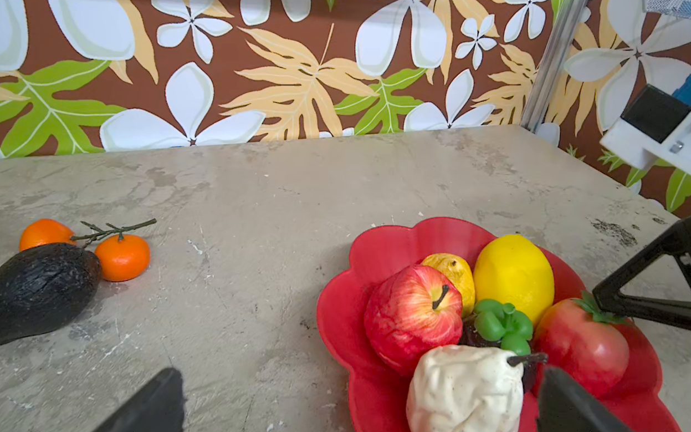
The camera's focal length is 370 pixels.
Q: For this image, is the spot at pixel (64, 198) less than 86 cm away from the camera?
Options: No | Yes
A: Yes
Q: Depth reading at the spot at pixel (188, 59)?
Options: 35.2 cm | 16.1 cm | 23.8 cm | 51.9 cm
A: 51.9 cm
Q: I need the depth offset of the spot at pixel (371, 269) relative to the spot at pixel (566, 365), please.
Options: 4.1 cm | 6.7 cm | 11.0 cm
A: 6.7 cm
Q: the depth at the spot at pixel (282, 346)?
Options: 31.2 cm | 45.0 cm
A: 31.2 cm
Q: Work out how far the spot at pixel (272, 281) is from the camera's viewpoint.
Options: 24.4 cm | 54.2 cm | 36.4 cm | 16.4 cm
A: 36.4 cm
Q: What is the depth value of the spot at pixel (688, 188)?
Options: 18.3 cm | 60.2 cm | 109.3 cm | 33.2 cm
A: 60.2 cm
